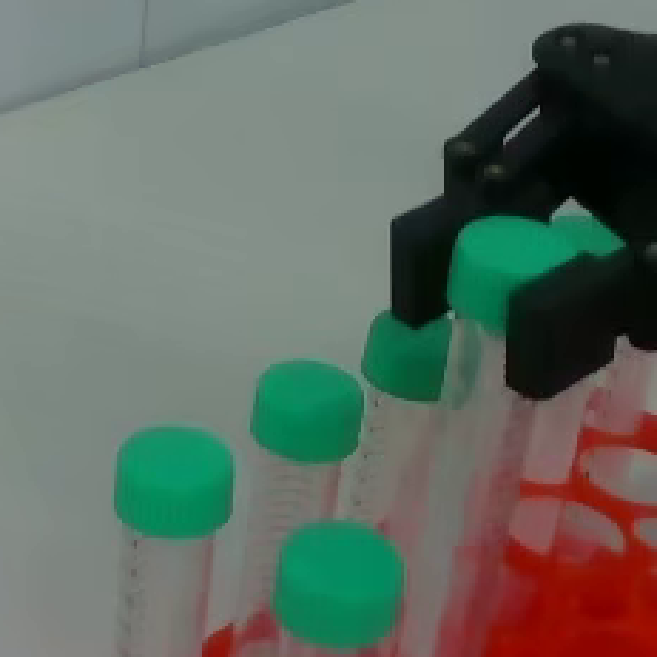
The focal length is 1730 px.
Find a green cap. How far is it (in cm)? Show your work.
Location: (339, 590)
Endpoints: (277, 585), (402, 585)
Size in the image = 402 - 277 = 125 px
Actual size ≈ 2.0 cm
Distance = focal length * actual size / size in the image = 1730 * 2.0 / 125 = 27.7 cm
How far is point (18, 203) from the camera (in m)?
0.658
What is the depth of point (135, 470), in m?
0.300
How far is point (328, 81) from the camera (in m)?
0.811
